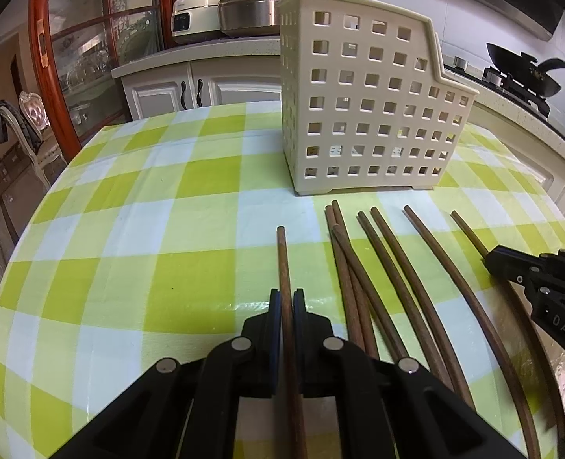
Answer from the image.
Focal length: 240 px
which one closer to camera, the spot at (167, 317) or the brown wooden chopstick at pixel (282, 258)?
the spot at (167, 317)
The spot at (432, 273) or the spot at (149, 329), farther from camera?
the spot at (432, 273)
camera to the cream perforated basket at pixel (362, 109) distance pls
Report lengths in metres.
about 0.138 meters
I'd like to know which is nearer the camera: the spot at (446, 162) or the spot at (126, 359).
the spot at (126, 359)
